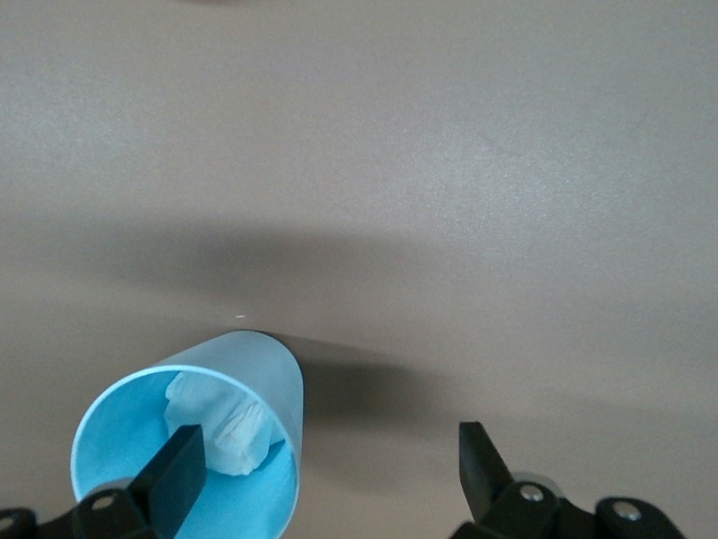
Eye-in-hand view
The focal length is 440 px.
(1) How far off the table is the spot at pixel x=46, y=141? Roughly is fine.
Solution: About 0 inches.
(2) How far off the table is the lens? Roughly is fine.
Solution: About 8 inches.
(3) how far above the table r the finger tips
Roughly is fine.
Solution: About 2 inches.
